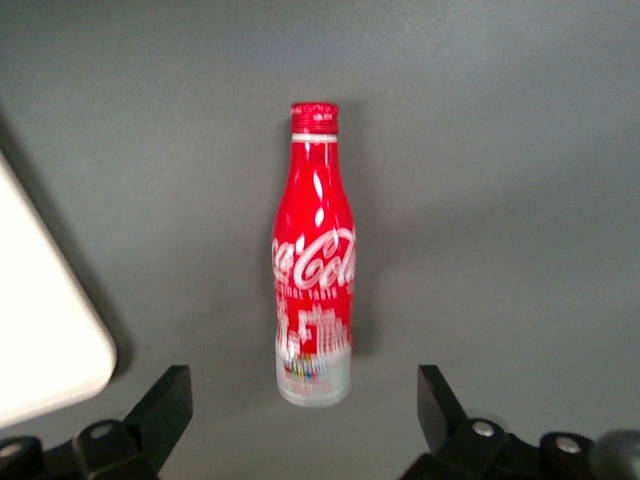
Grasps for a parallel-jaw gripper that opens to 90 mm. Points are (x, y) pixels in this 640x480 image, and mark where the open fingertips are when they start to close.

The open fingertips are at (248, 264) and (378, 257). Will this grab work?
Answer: Yes

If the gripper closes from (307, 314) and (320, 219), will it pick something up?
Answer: No

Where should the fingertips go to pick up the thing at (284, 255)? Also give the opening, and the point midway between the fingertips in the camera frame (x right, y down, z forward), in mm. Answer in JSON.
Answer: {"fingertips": [[257, 255], [368, 255]], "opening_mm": 69, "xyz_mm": [-7, 9, 242]}

